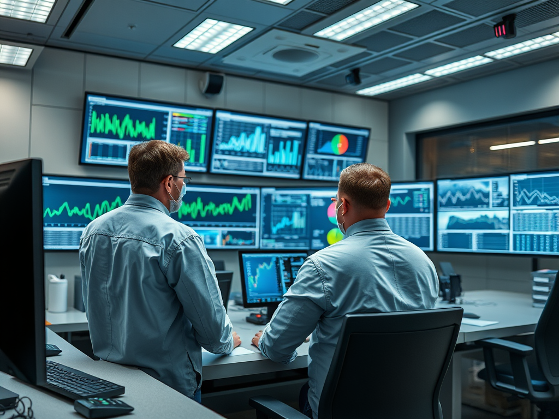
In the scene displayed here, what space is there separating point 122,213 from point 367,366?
841 mm

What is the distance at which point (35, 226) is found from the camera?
88cm

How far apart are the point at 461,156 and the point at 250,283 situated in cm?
282

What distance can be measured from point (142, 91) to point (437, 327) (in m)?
3.09

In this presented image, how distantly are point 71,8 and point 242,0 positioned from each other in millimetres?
969

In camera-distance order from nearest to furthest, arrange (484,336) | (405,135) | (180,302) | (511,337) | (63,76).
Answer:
1. (180,302)
2. (484,336)
3. (511,337)
4. (63,76)
5. (405,135)

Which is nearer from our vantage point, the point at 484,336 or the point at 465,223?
the point at 484,336

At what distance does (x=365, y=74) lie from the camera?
417 cm

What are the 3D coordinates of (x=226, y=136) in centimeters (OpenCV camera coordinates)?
(-42, -58, 405)

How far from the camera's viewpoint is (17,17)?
2.94 metres

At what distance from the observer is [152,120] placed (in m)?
3.75

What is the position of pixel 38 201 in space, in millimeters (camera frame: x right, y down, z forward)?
(-421, -15, 888)

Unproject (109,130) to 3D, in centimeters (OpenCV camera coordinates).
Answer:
(-121, -56, 362)

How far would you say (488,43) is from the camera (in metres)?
3.45

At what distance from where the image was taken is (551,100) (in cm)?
373

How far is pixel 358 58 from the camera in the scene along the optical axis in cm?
376

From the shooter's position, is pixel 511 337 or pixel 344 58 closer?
pixel 511 337

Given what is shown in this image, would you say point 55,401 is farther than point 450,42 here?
No

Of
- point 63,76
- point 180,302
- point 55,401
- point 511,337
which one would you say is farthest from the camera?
point 63,76

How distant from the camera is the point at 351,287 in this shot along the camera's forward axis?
4.81 ft

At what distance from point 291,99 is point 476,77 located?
157cm

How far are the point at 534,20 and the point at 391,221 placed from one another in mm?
1730

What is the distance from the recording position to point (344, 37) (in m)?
3.29
